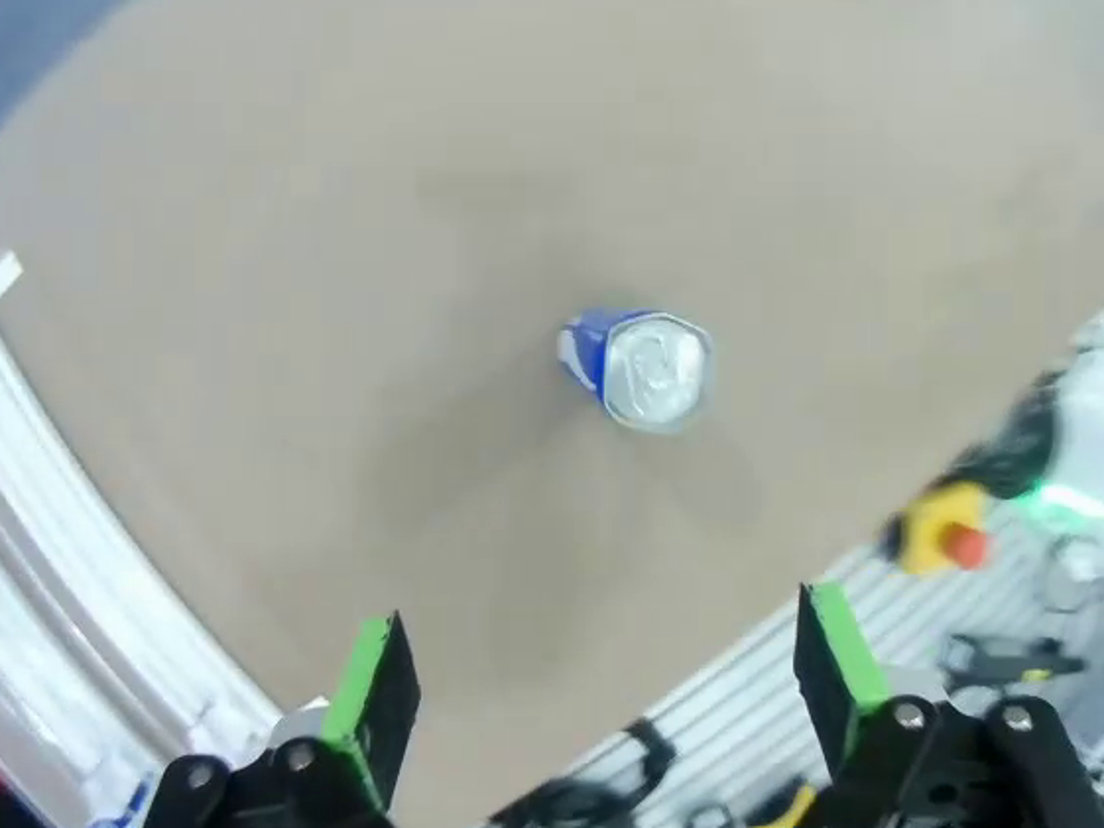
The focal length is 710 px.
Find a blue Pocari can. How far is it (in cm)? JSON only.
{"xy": [644, 360], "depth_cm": 29.6}
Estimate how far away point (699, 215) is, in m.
0.42
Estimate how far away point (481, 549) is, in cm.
43.3
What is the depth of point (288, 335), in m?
0.39
